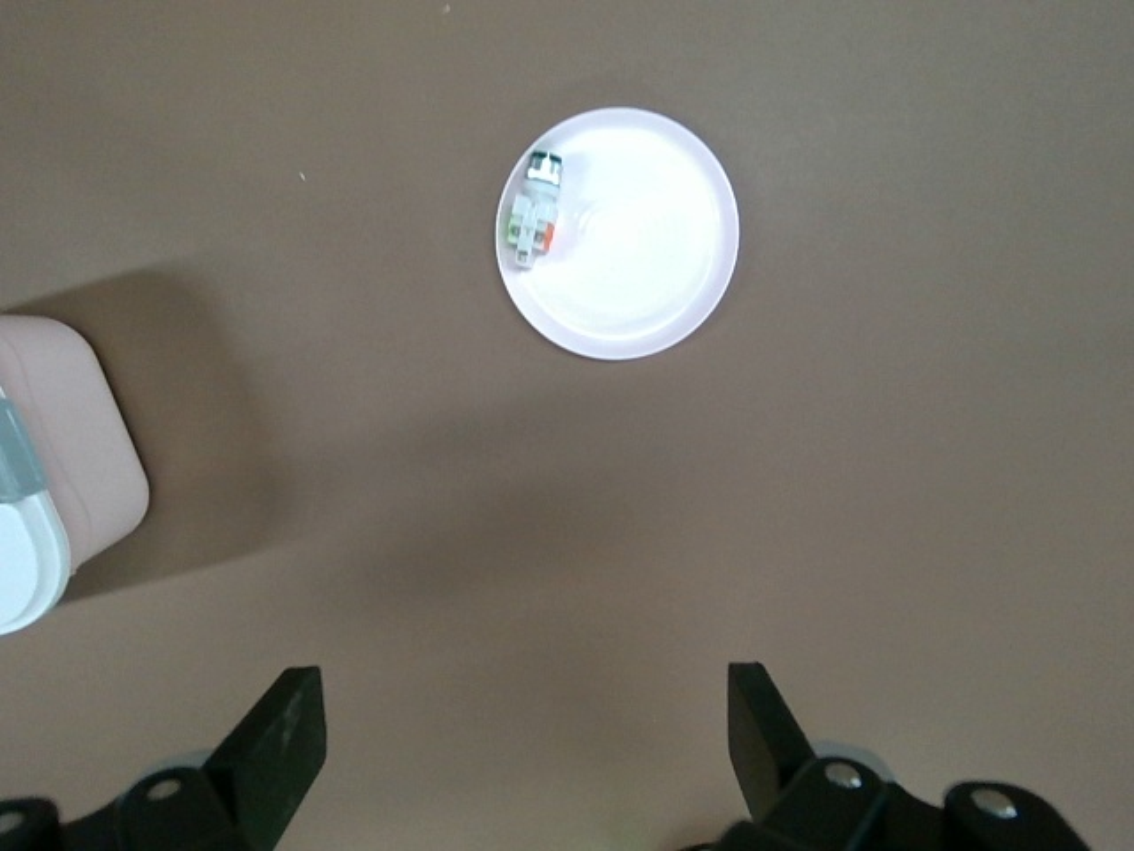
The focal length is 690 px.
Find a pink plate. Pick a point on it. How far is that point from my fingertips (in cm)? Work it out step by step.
Where the fingertips would meet: at (525, 678), depth ≈ 16.4 cm
Pink plate: at (656, 231), depth ≈ 53.1 cm
Ahead = object depth - fingertip depth = 53.1 - 16.4 = 36.7 cm
Right of the fingertips ≈ 7.7 cm
Down from the fingertips ≈ -21.2 cm
Distance = sqrt(ahead^2 + right^2 + down^2) = sqrt(36.7^2 + 7.7^2 + (-21.2)^2) = 43.1 cm
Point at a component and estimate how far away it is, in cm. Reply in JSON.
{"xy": [532, 213], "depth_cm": 50.0}
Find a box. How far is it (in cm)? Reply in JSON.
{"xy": [54, 479], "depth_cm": 47.4}
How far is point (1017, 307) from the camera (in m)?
0.53
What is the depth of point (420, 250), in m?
0.55
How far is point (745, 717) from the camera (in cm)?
13.4
